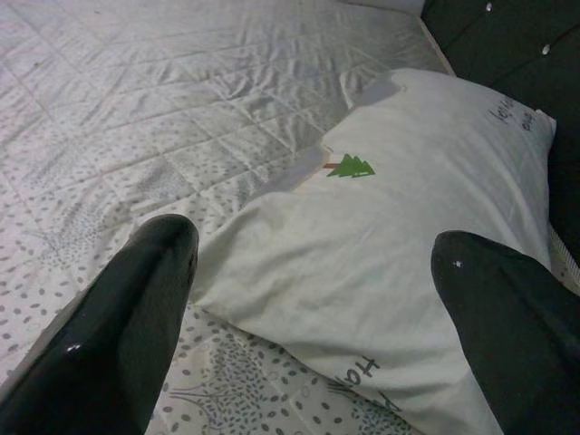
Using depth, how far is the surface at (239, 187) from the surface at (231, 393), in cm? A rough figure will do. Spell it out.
twenty-nine centimetres
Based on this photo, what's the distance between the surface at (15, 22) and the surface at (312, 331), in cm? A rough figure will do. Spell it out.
ninety centimetres
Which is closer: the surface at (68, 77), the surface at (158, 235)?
the surface at (158, 235)
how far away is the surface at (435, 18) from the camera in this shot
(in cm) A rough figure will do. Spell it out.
one hundred eleven centimetres
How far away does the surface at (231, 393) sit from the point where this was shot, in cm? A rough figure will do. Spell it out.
thirty-six centimetres
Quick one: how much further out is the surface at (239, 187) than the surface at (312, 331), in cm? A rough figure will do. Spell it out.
twenty-two centimetres
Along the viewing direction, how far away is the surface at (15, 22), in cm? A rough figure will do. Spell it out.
seventy-seven centimetres
